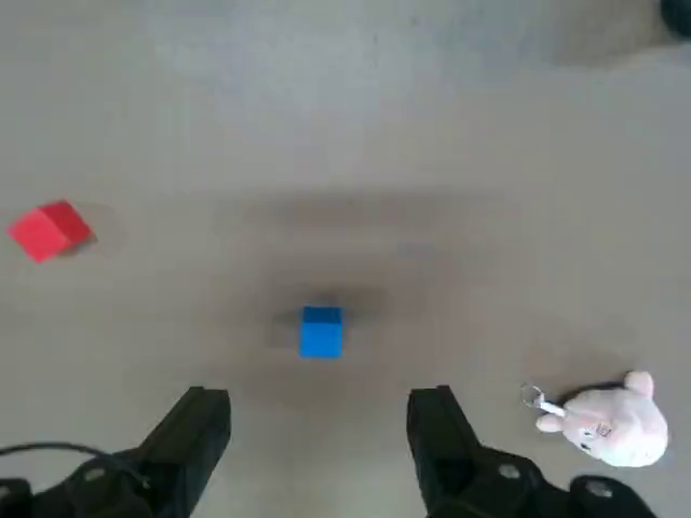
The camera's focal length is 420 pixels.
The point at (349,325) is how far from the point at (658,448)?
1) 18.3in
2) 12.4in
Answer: 2) 12.4in
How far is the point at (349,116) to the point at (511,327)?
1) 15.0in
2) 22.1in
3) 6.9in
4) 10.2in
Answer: 4) 10.2in
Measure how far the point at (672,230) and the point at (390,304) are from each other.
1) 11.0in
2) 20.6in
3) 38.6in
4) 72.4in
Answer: 1) 11.0in
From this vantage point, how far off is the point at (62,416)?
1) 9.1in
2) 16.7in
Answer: 2) 16.7in
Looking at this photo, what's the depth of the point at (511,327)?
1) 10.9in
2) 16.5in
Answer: 2) 16.5in
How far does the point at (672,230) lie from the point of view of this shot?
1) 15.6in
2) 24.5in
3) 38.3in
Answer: 1) 15.6in
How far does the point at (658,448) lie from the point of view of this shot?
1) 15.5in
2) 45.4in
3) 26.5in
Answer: 1) 15.5in
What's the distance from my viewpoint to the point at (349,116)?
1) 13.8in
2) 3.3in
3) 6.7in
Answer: 1) 13.8in
